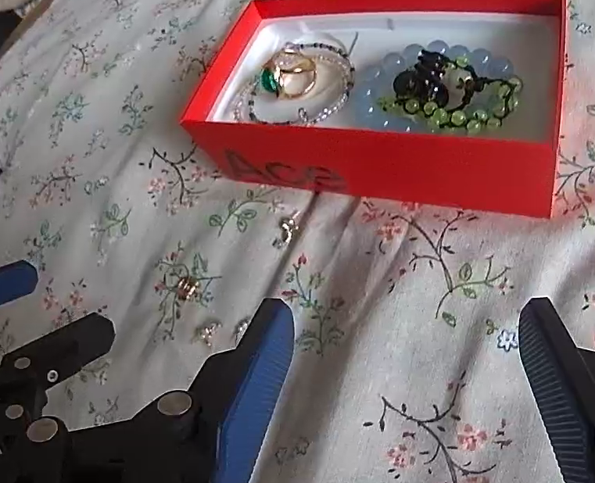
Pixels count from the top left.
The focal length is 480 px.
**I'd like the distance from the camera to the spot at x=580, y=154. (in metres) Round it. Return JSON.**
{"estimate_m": 0.20}

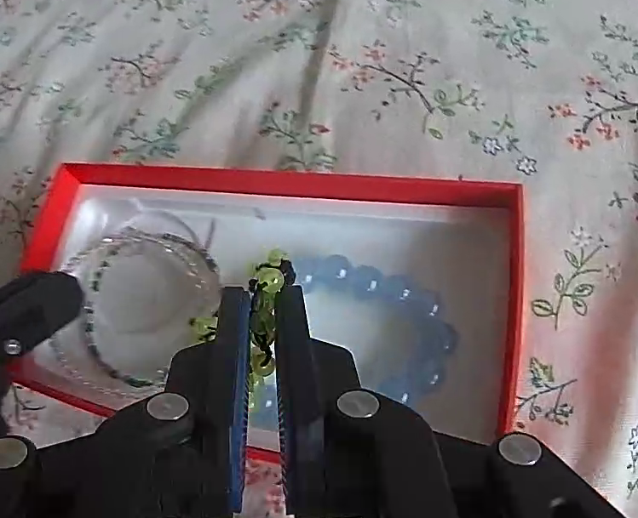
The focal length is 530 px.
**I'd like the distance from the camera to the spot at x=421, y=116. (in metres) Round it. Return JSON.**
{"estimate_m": 0.24}

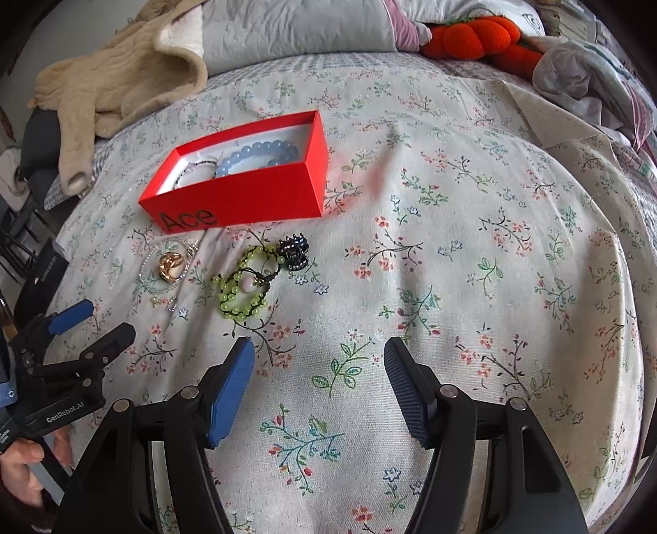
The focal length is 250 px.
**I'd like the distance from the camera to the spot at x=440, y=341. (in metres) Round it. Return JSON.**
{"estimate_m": 0.14}

